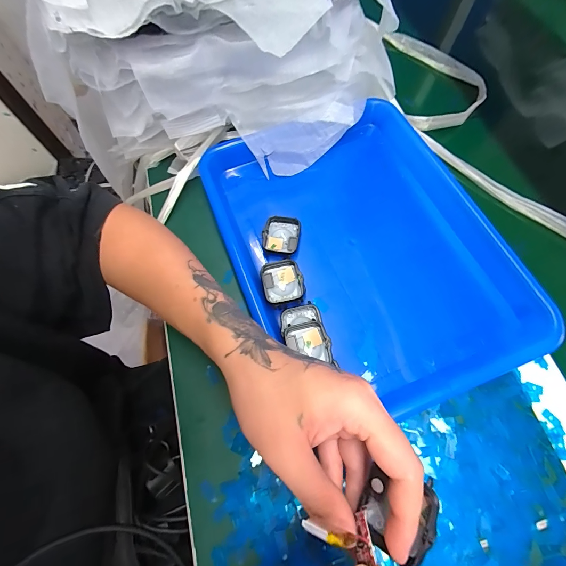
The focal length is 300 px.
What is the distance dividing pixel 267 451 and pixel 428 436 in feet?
0.539

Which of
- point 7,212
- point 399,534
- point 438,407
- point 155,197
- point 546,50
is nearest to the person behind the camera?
point 399,534

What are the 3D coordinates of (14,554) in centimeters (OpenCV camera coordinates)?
(-19.0, 19.2, 21.3)

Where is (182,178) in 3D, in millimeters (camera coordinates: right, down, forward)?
(-113, -117, 338)

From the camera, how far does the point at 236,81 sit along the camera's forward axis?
12.49 inches

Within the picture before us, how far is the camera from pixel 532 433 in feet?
0.833

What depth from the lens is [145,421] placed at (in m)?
0.408

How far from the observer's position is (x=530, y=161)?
200.9 centimetres

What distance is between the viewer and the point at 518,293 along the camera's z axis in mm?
270

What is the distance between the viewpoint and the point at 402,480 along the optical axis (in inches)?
5.89

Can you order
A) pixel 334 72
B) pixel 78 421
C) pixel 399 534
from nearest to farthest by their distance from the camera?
pixel 399 534 < pixel 78 421 < pixel 334 72

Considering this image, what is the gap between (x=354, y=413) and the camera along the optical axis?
0.515 ft

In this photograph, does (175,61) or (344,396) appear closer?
(344,396)

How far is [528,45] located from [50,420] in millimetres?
969

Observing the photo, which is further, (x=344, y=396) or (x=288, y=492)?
(x=288, y=492)

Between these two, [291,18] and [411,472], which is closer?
[411,472]

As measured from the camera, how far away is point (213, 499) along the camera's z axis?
9.61 inches

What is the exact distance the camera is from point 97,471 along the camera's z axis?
291 millimetres

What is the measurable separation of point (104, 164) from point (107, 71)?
0.455ft

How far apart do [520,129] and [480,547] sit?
243.3 centimetres

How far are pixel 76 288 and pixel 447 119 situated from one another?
0.451m

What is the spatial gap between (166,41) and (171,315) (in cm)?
24.9

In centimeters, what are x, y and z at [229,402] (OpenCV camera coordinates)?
(-4.8, 10.8, 27.2)
